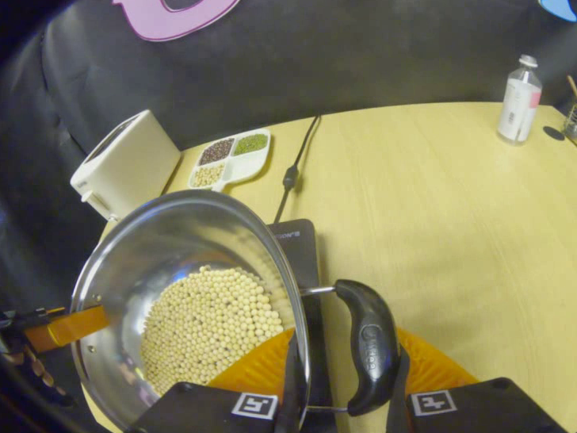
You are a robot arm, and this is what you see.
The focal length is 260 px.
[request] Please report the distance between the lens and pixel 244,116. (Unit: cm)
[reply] Looks like 49.7 cm.
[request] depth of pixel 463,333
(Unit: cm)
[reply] Roughly 18.3 cm.
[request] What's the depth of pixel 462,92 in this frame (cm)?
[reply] 39.4 cm, roughly.
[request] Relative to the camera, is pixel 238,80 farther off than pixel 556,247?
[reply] Yes
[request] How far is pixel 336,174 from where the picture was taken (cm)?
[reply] That's 37.7 cm.
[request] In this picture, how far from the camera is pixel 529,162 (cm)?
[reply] Its depth is about 27.2 cm.
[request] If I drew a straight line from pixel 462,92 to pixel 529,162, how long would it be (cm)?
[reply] Roughly 24.1 cm in a straight line.
